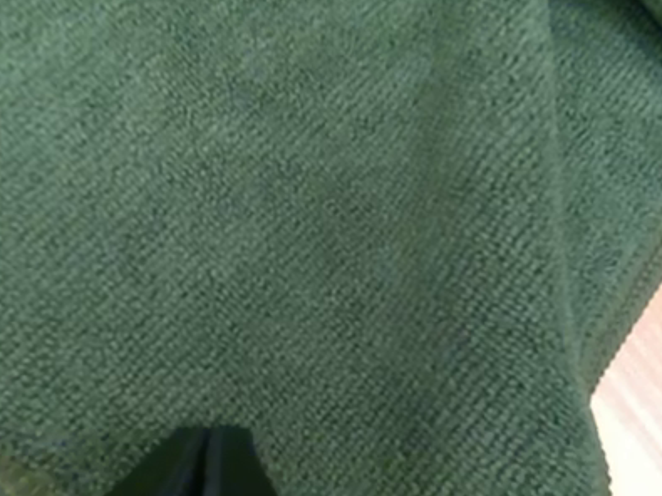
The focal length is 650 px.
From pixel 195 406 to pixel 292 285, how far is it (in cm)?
3.0

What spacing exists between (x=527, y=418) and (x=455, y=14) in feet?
0.285

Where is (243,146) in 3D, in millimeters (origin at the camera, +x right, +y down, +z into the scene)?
(-18, -20, 132)

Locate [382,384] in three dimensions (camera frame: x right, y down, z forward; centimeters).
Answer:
(1.0, 2.7, 12.6)

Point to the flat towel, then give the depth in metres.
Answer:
[235, 144], 0.132 metres

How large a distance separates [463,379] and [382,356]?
0.016 metres

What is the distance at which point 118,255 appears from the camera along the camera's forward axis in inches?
4.70

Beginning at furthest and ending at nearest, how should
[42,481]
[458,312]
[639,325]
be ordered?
1. [639,325]
2. [458,312]
3. [42,481]

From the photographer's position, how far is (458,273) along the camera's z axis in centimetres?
12.9

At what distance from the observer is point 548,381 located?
0.126 m

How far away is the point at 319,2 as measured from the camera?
145mm

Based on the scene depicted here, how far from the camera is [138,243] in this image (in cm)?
12.1

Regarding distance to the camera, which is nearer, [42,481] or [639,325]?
[42,481]

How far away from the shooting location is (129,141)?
4.91 inches

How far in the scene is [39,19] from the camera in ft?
0.409

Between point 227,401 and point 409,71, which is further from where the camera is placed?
point 409,71

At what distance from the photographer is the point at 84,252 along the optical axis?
0.118 metres

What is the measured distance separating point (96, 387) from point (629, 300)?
4.71 inches
